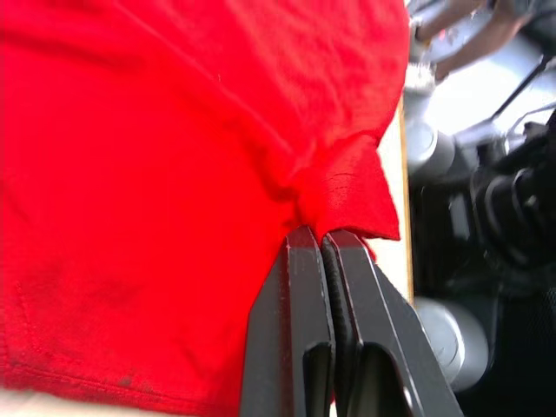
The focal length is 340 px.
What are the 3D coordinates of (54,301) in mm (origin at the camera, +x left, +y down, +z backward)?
(62, 26, -93)

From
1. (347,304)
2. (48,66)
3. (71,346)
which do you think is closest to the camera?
(347,304)

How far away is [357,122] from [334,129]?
1.5 centimetres

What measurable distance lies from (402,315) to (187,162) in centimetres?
8.7

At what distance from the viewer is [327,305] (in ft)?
0.21

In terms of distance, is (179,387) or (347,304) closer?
(347,304)

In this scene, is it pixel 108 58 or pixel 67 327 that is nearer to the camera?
pixel 67 327

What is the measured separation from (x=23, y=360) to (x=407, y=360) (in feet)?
0.30

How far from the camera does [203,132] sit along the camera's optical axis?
0.411ft

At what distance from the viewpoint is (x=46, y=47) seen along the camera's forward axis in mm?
135

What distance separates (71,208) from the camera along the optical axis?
105 millimetres

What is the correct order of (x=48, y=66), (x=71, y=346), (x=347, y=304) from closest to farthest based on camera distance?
1. (x=347, y=304)
2. (x=71, y=346)
3. (x=48, y=66)

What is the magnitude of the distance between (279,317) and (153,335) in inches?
1.99

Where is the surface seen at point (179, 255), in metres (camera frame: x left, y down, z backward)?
(0.030, 0.015, -0.103)

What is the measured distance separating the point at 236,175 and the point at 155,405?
7.2cm

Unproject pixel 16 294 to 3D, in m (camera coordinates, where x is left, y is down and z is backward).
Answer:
(0.070, 0.023, -0.090)

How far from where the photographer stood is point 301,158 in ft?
0.40

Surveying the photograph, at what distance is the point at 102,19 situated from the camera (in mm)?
143

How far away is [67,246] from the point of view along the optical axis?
0.10m

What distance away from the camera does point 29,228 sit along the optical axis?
0.10m

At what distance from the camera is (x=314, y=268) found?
2.77 inches

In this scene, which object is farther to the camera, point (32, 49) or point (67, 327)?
point (32, 49)
